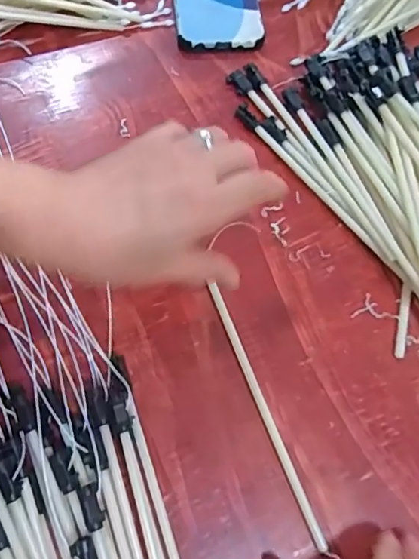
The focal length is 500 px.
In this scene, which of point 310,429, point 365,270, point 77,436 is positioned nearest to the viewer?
point 77,436

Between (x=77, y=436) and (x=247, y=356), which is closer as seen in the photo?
(x=77, y=436)

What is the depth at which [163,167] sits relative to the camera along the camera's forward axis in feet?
0.85

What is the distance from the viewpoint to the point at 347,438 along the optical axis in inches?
14.31

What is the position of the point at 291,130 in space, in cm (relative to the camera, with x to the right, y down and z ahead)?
(6.4, -12.6, 42.0)

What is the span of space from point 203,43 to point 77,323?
10.67 inches

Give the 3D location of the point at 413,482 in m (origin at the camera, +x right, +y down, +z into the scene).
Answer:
(0.124, 0.124, 0.362)

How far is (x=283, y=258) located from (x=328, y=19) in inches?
10.12

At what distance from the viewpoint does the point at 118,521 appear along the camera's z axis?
1.044 feet

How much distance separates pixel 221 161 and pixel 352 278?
0.16 m

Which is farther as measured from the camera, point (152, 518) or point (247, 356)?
point (247, 356)

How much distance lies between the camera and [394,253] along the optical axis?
0.39 m

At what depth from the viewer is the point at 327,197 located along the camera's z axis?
0.41 metres

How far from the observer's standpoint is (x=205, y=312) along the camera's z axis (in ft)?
1.21

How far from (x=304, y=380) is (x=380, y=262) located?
4.29 inches

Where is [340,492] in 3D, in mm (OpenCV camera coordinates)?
(77, 130, 352)

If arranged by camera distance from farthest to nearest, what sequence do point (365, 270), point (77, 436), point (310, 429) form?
point (365, 270), point (310, 429), point (77, 436)

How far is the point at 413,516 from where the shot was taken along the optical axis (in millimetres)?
355

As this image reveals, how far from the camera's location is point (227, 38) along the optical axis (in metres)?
0.43

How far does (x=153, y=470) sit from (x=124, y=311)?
4.03 inches

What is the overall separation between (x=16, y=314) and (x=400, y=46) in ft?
1.24

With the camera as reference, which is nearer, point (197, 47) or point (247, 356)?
point (247, 356)

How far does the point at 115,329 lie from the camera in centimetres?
34.9
